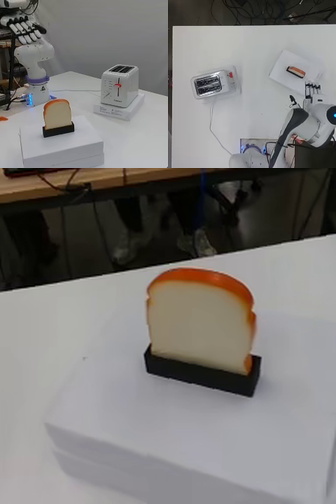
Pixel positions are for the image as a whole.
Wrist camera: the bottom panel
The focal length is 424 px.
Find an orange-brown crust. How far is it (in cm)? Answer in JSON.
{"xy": [203, 277], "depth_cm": 35.8}
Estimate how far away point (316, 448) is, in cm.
37.9
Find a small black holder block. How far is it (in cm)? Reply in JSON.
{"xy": [202, 371], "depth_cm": 42.7}
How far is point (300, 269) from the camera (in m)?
0.71
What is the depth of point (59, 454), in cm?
48.6
